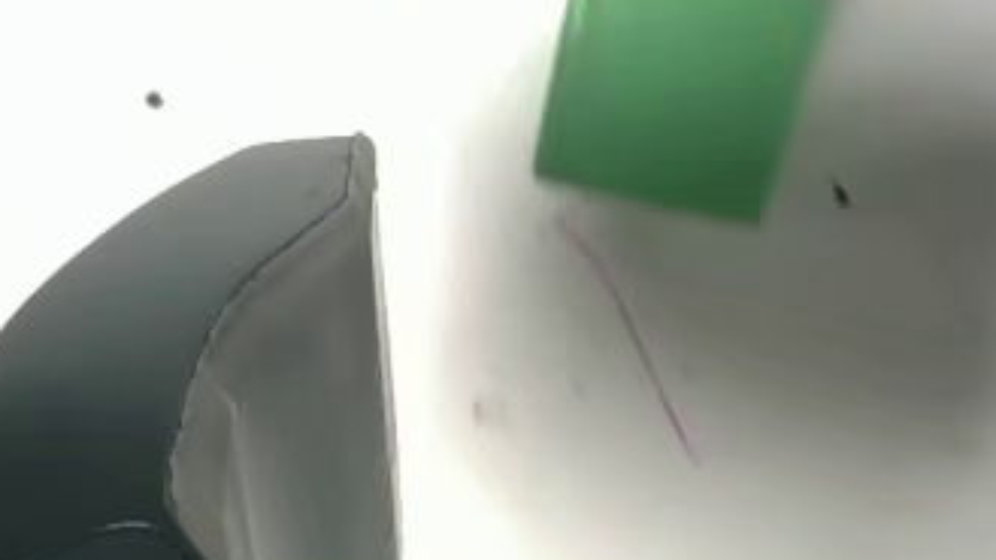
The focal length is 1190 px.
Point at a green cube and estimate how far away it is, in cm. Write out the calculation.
Location: (685, 52)
Opposite edges: (557, 50), (796, 103)
Size in the image = sqrt((796 - 557)^2 + (103 - 50)^2) = 245 px
True size ≈ 3.9 cm
Depth = focal length * true size / size in the image = 1190 * 3.9 / 245 = 18.9 cm
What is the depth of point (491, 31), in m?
0.23
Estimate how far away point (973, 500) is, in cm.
24.2
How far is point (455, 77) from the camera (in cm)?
23.4
